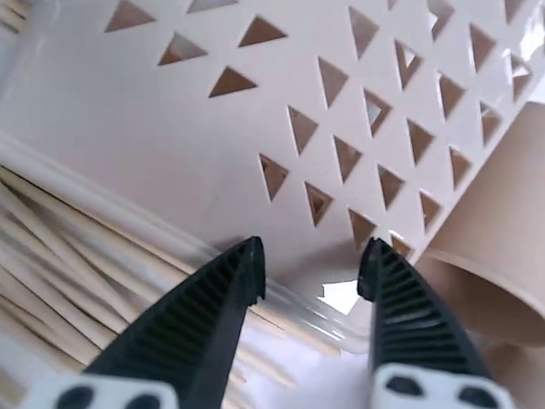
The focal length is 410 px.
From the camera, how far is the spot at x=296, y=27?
Measured from the camera, the spot at x=296, y=27 is 13.8 cm away.

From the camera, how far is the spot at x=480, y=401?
Measured from the camera, the spot at x=480, y=401 is 7.5 cm away.

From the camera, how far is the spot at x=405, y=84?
Measured from the camera, the spot at x=405, y=84 is 14.5 cm away.

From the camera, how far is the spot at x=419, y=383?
Measured from the camera, the spot at x=419, y=383 is 7.7 cm away.

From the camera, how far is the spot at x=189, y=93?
Measured from the camera, the spot at x=189, y=93 is 13.7 cm away.

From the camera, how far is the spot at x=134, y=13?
Measured from the camera, the spot at x=134, y=13 is 13.3 cm away.

